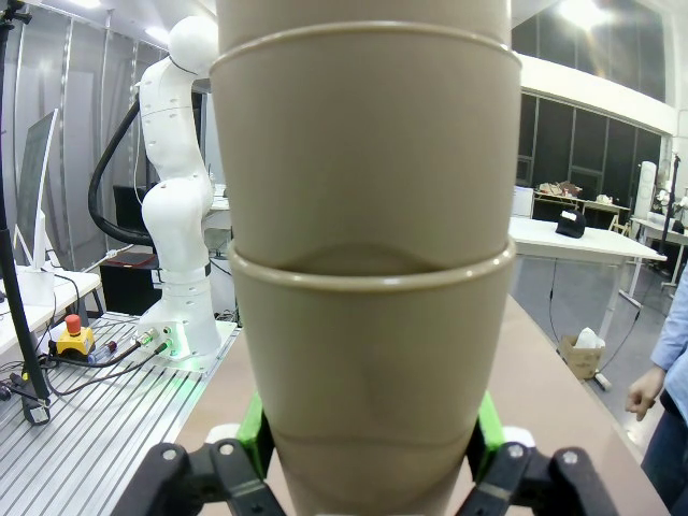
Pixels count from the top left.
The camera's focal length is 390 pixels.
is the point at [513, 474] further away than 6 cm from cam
yep

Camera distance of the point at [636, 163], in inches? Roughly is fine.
219 in

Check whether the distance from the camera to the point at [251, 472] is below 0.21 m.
yep

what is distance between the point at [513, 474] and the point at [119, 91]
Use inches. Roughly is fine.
198 in

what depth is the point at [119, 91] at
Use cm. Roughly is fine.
367 cm

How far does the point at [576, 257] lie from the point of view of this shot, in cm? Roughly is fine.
166 cm

